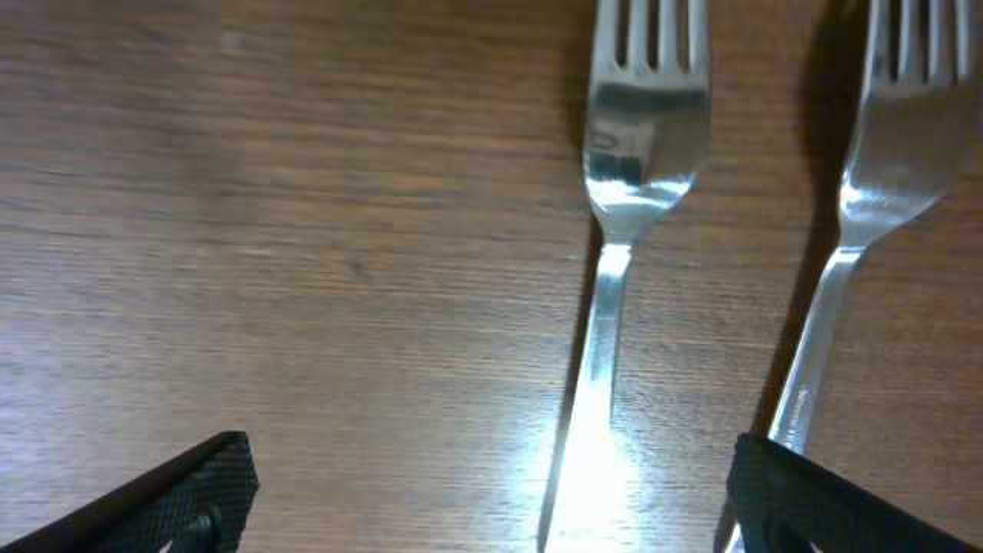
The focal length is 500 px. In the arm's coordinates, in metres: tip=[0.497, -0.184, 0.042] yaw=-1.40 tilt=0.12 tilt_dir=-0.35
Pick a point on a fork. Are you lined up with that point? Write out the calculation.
Fork: pixel (916, 114)
Where the gripper would land: (477, 344)
Gap right in the image ≈ 0.095 m
Gap up in the image ≈ 0.063 m
Image right, in the arm's axes = (cos(yaw), sin(yaw)) = (cos(-1.40), sin(-1.40)) = (0.170, -0.985)
Image up, in the arm's axes = (-sin(yaw), cos(yaw)) = (0.985, 0.170)
Move = gap right · image right + gap up · image up = 0.095 · (0.170, -0.985) + 0.063 · (0.985, 0.170) = (0.078, -0.083) m
New position = tip + move = (0.497, -0.184) + (0.078, -0.083) = (0.575, -0.267) m
Length of the move = √(0.078² + (-0.083)²) = 0.114 m
Lined up (within 0.02 m)? 0.114 ≥ 0.02, so no
